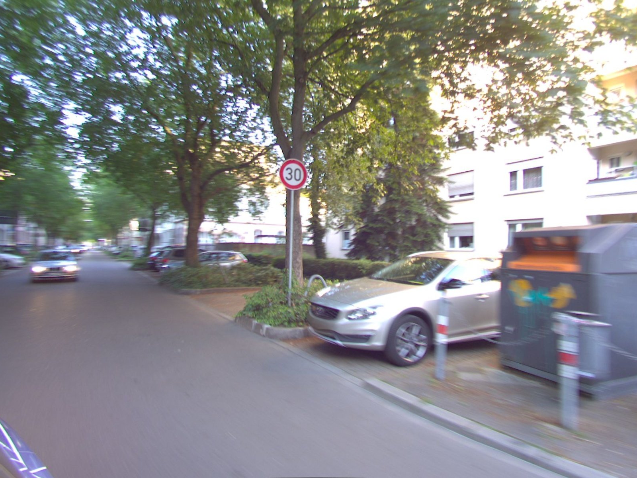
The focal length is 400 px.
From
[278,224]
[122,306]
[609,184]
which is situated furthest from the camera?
[278,224]

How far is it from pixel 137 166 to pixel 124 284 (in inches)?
216

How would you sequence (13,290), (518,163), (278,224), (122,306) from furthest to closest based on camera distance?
(278,224), (518,163), (13,290), (122,306)

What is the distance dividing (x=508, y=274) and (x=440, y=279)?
2.10 meters

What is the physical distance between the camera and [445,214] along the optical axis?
20.6m

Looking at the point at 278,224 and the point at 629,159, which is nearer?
the point at 629,159

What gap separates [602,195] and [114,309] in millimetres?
17975

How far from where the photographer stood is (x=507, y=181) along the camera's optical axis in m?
19.8

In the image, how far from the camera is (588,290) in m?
4.04

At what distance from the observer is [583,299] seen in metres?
4.03

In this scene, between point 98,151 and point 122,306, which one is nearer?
point 122,306

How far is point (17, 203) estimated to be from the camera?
2880 cm

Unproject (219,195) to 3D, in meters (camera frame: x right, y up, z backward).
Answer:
(-4.71, 2.02, -18.93)

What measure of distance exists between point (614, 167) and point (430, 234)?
8066 millimetres

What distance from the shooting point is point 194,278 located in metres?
14.4

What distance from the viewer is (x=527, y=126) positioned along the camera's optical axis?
218 inches

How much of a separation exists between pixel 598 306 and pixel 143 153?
1737 cm

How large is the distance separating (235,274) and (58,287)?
701 cm

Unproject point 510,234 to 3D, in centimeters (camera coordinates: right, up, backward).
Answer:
(964, 22, -1988)

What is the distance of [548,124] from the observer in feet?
17.9

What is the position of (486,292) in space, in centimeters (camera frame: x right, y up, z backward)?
(253, -79, -598)

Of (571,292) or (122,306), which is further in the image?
(122,306)

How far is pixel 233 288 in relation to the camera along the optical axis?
14605 mm
